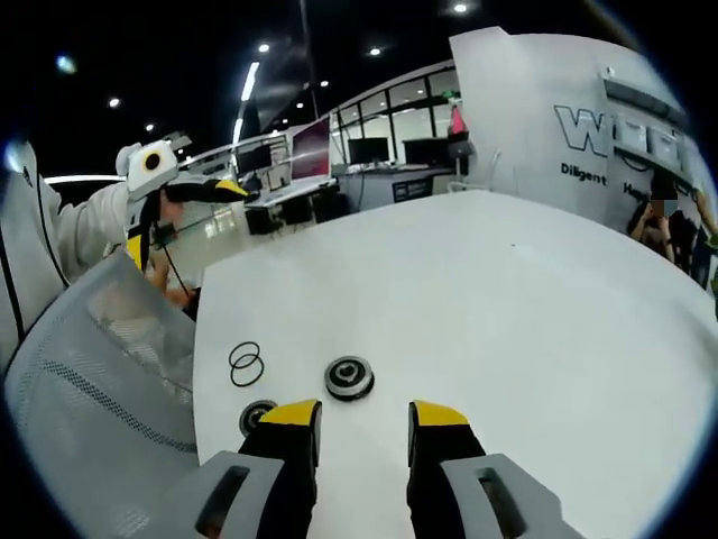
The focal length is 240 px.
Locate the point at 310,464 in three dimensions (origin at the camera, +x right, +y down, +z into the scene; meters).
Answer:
(-0.017, 0.059, 0.060)

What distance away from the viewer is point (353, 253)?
460 millimetres

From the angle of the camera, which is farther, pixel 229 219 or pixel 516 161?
pixel 229 219

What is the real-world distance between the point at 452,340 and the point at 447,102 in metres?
3.632

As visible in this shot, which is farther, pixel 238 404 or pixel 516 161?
pixel 516 161

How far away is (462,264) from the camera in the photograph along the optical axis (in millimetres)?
371

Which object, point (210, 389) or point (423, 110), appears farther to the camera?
point (423, 110)

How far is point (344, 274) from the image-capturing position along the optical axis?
15.31 inches

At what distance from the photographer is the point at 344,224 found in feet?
2.155

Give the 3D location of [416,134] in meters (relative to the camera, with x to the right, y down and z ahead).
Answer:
(0.874, -2.414, 3.165)

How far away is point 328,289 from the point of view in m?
0.357

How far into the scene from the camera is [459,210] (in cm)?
66.6

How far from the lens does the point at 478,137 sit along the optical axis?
1777 millimetres

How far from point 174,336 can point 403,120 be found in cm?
421.5

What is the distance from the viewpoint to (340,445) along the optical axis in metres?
0.152

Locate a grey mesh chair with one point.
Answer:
(102, 361)

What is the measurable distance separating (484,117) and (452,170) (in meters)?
0.705

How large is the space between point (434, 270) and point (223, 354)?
12.96 inches
